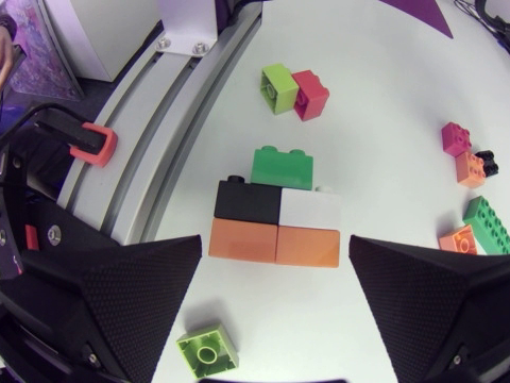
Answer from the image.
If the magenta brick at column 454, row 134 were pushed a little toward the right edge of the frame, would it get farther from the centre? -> yes
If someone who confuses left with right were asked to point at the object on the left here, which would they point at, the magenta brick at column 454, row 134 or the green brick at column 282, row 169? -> the magenta brick
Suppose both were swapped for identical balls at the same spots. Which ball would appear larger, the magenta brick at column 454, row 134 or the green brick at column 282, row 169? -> the green brick
